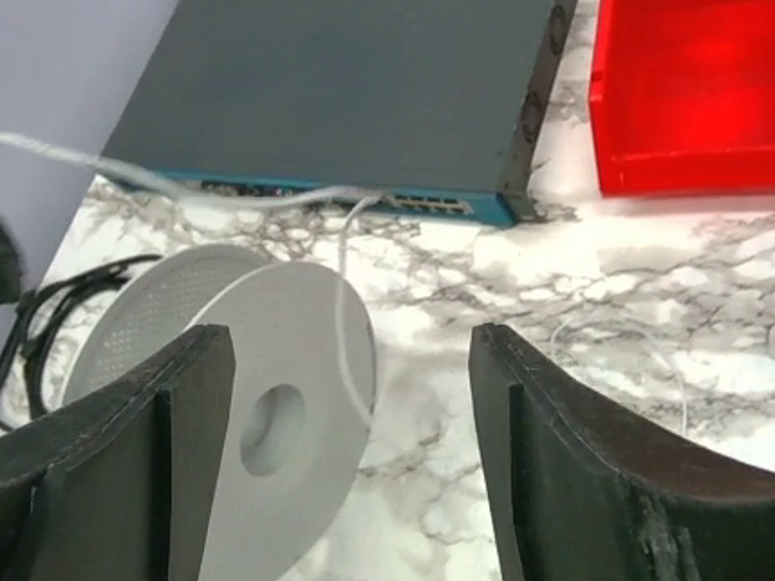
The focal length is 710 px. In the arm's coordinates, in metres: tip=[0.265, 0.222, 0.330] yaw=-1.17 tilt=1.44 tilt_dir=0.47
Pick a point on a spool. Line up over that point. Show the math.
Spool: pixel (295, 435)
Going straight down, the gripper lands at: (631, 552)
Error right in the picture: about -0.175 m
Error up in the picture: about 0.071 m
Picture right, in the arm's axes = (cos(yaw), sin(yaw)) = (cos(-1.17), sin(-1.17)) = (0.390, -0.921)
Picture up, in the arm's axes = (-sin(yaw), cos(yaw)) = (0.921, 0.390)
Move = error right * picture right + error up * picture up = -0.175 * (0.390, -0.921) + 0.071 * (0.921, 0.390) = (-0.003, 0.189) m
Target = tip + move = (0.265, 0.222) + (-0.003, 0.189) = (0.262, 0.411) m
Distance to move = sqrt((-0.003)^2 + 0.189^2) = 0.189 m
Already lined up (within 0.02 m)? 0.189 >= 0.02, so no
